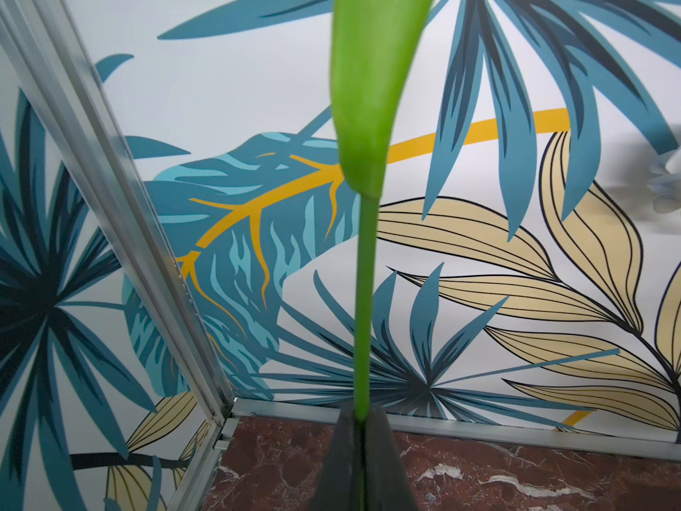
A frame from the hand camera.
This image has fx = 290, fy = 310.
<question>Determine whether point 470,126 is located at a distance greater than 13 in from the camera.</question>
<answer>no</answer>
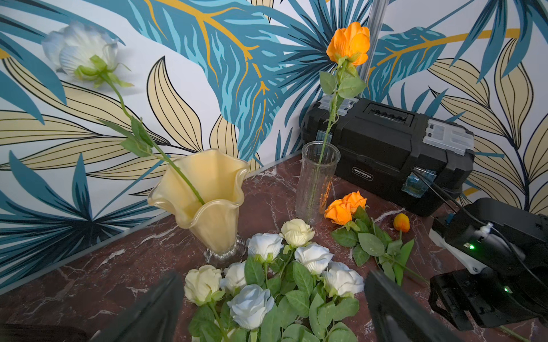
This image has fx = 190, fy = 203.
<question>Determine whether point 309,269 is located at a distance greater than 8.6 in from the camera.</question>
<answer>yes</answer>
